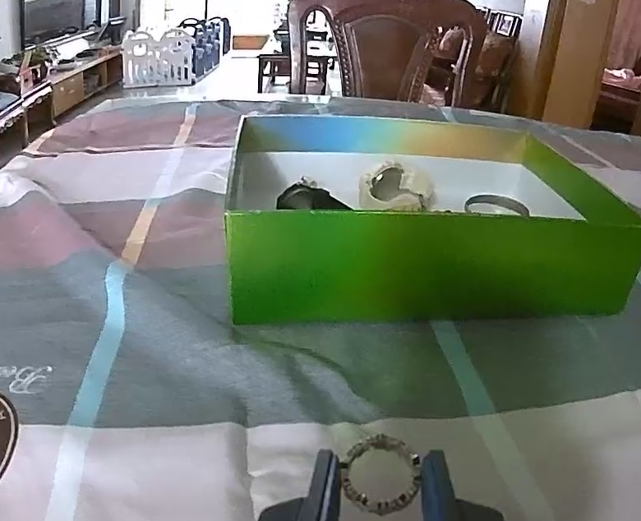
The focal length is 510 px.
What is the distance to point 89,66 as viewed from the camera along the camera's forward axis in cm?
385.0

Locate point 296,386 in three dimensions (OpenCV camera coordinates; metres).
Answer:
(-0.013, 0.064, 0.251)

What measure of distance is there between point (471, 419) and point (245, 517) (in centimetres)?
12.2

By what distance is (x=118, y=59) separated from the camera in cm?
455.3

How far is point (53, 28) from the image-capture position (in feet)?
12.49

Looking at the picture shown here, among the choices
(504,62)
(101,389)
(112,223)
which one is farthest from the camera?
(504,62)

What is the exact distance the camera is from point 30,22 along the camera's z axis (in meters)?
3.43

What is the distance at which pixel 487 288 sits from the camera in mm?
296

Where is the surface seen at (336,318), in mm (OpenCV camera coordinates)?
(9, 34, 296)

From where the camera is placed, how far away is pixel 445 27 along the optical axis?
105.5 cm

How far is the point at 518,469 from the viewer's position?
20.8cm

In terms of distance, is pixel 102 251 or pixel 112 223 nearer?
pixel 102 251

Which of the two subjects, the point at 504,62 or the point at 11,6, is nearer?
the point at 504,62

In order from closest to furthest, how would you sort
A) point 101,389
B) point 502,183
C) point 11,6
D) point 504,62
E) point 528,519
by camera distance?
point 528,519 < point 101,389 < point 502,183 < point 504,62 < point 11,6

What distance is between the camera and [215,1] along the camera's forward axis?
204.40 inches

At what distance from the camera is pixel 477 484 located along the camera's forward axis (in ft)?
0.66

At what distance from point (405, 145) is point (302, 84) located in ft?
2.38

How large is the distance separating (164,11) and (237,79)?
5.339ft

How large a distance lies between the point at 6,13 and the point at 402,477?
4414mm

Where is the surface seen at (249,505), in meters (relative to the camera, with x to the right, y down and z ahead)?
(-0.032, 0.100, 0.191)

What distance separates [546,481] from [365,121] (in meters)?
0.34

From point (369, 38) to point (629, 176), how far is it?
2.231 ft

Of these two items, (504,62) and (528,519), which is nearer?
(528,519)
